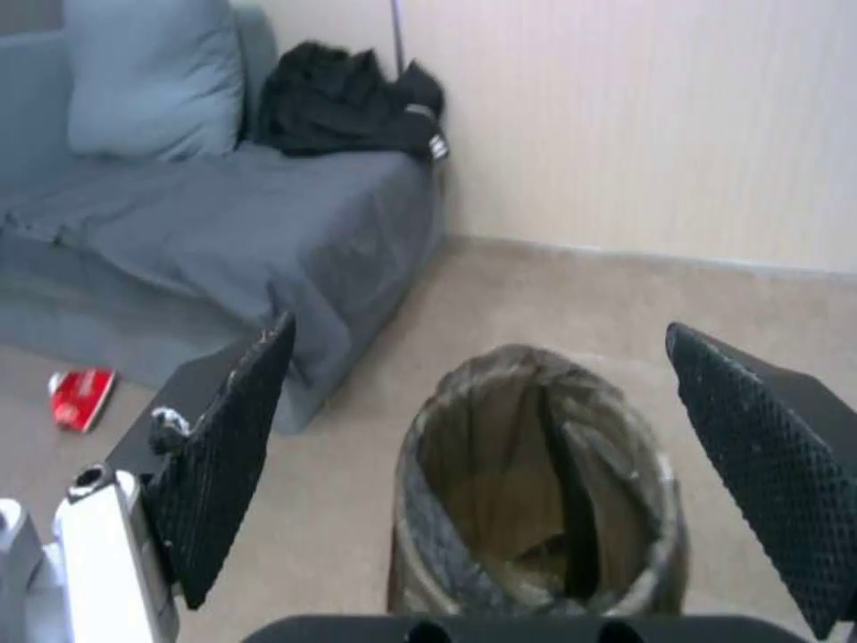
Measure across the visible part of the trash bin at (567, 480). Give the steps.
Actual span: about 24.3 cm
Endpoints: (395, 478), (676, 482)
Span in the image = sqrt((676 - 395)^2 + (482 - 478)^2) = 281 px
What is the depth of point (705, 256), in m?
1.16
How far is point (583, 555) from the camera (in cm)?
52.0
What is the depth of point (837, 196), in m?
1.01
